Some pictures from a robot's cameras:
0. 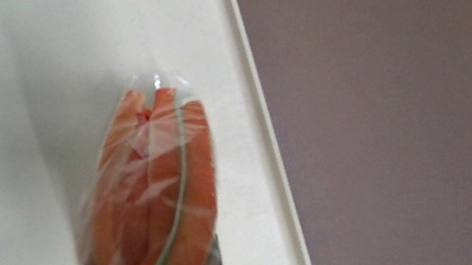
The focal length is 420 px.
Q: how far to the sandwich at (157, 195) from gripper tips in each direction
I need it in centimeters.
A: left by 0.0 centimeters, up by 2.7 centimeters, back by 1.5 centimeters
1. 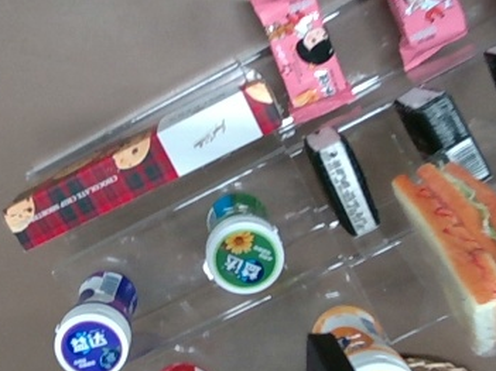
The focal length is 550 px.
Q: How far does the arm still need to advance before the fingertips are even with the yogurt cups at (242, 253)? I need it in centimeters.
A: 22.3 centimeters
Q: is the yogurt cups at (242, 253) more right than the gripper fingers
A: yes
